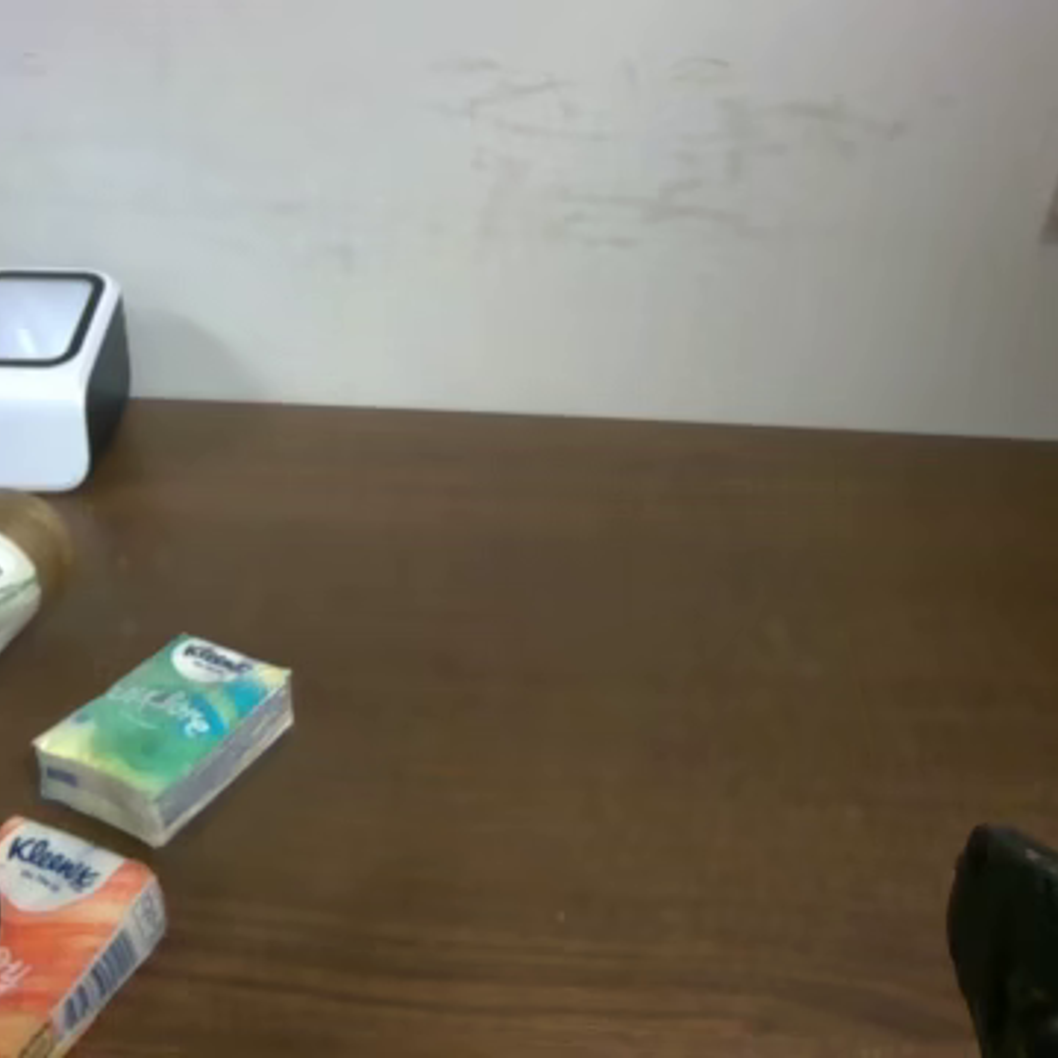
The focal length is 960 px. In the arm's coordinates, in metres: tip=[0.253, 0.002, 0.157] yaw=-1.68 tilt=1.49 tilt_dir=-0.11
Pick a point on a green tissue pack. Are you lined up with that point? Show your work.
Green tissue pack: pixel (139, 759)
Where the gripper would land, going straight down: below the picture
Error right in the picture ≈ -0.100 m
Error up in the picture ≈ 0.162 m
Picture right, in the arm's axes = (cos(yaw), sin(yaw)) = (cos(-1.68), sin(-1.68)) = (-0.109, -0.994)
Picture up, in the arm's axes = (-sin(yaw), cos(yaw)) = (0.994, -0.109)
Move = error right × picture right + error up × picture up = -0.100 × (-0.109, -0.994) + 0.162 × (0.994, -0.109) = (0.172, 0.082) m
Target = tip + move = (0.253, 0.002) + (0.172, 0.082) = (0.425, 0.084) m
Length of the move = √(0.172² + 0.082²) = 0.191 m
Lined up (within 0.02 m)? 0.191 ≥ 0.02, so no
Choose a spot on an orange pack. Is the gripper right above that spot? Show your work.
Orange pack: pixel (80, 897)
Where the gripper would land, going straight down: below the picture
Error right in the picture ≈ -0.102 m
Error up in the picture ≈ 0.113 m
Picture right, in the arm's axes = (cos(yaw), sin(yaw)) = (cos(-1.68), sin(-1.68)) = (-0.109, -0.994)
Picture up, in the arm's axes = (-sin(yaw), cos(yaw)) = (0.994, -0.109)
Move = error right × picture right + error up × picture up = -0.102 × (-0.109, -0.994) + 0.113 × (0.994, -0.109) = (0.123, 0.089) m
Target = tip + move = (0.253, 0.002) + (0.123, 0.089) = (0.376, 0.091) m
Length of the move = √(0.123² + 0.089²) = 0.152 m
Lined up (within 0.02 m)? 0.152 ≥ 0.02, so no
